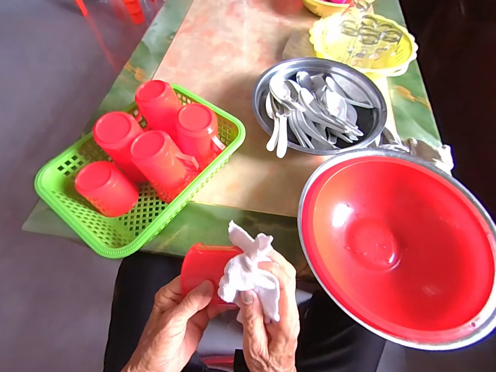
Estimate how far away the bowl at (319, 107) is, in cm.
49.0
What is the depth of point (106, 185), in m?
0.36
